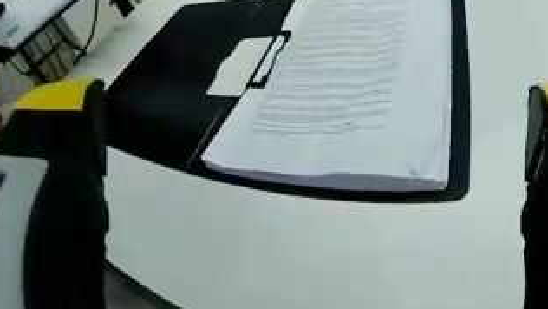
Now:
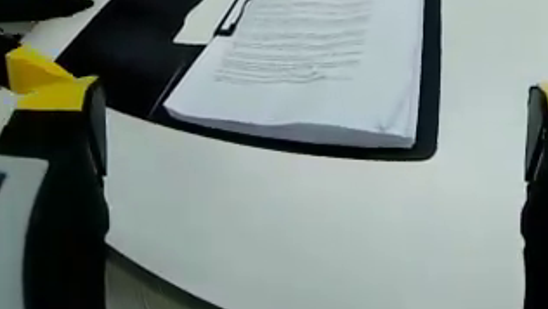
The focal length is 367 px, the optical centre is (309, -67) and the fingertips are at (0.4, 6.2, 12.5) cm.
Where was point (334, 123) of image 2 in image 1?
[369, 171]
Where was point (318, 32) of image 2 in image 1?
[349, 81]
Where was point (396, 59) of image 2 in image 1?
[426, 105]
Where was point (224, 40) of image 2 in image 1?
[257, 92]
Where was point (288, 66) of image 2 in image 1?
[322, 117]
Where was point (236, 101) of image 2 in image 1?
[273, 153]
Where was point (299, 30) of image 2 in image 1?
[330, 80]
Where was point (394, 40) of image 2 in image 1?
[424, 86]
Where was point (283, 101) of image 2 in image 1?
[318, 151]
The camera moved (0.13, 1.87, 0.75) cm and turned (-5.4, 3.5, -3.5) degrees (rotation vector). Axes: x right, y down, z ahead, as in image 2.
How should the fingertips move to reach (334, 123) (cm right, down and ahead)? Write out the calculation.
In image 1: (369, 171)
Lens distortion: too large to triangulate
Estimated depth ≈ 23.4 cm
Right of the camera ≈ 1.8 cm
Down from the camera ≈ 13.5 cm
From the fingertips = (right, down, depth) - fingertips = (1.8, 13.5, 23.4) - (0.4, 6.2, 12.5) = (1.4, 7.3, 10.9) cm
Is that point where the fingertips would close? no
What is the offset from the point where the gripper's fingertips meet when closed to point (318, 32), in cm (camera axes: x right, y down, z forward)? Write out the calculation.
In image 1: (349, 81)
Lens distortion: too large to triangulate
Estimated depth ≈ 33.2 cm
Right of the camera ≈ 0.8 cm
Down from the camera ≈ 9.2 cm
From the fingertips = (right, down, depth) - fingertips = (0.8, 9.2, 33.2) - (0.4, 6.2, 12.5) = (0.4, 3.0, 20.7) cm
Is that point where the fingertips would close? no
